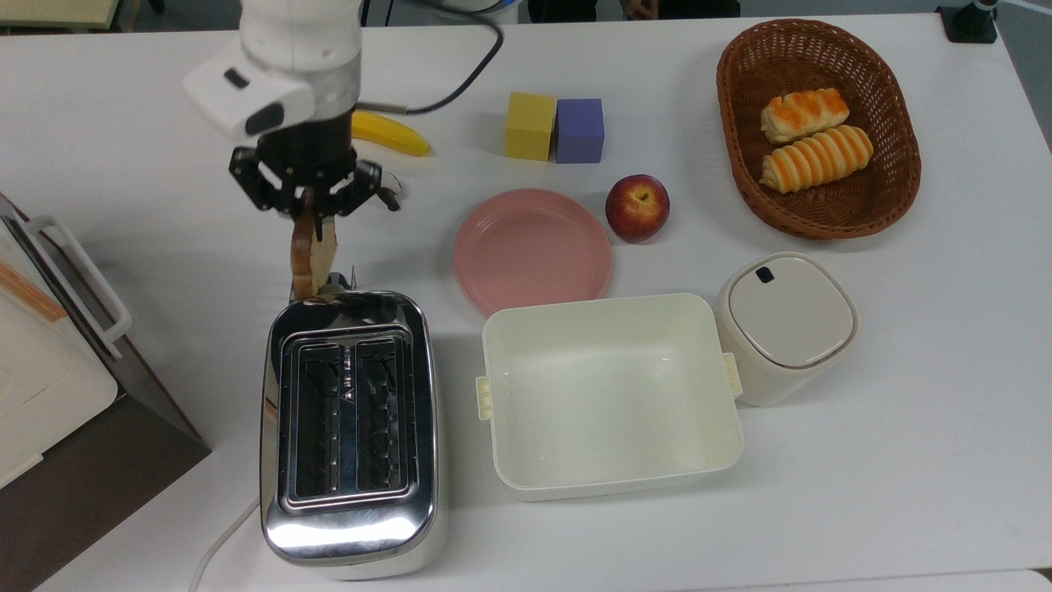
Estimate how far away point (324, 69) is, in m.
0.532
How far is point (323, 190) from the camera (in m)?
0.659
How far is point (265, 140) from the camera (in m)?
0.601
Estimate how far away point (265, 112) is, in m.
0.527
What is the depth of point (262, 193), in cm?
66.6
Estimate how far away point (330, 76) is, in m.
0.539
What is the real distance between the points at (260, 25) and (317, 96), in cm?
6.3
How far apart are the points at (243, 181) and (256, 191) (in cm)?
1.5
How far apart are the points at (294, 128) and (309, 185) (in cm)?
9.3
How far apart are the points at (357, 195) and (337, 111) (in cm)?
11.5
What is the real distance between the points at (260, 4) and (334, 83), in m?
0.077
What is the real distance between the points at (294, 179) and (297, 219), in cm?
6.7
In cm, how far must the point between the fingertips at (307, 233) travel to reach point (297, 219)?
2.9
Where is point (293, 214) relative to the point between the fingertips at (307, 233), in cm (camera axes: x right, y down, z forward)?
-0.1, -1.5, -4.1
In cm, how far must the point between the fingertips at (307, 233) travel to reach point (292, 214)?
4.4
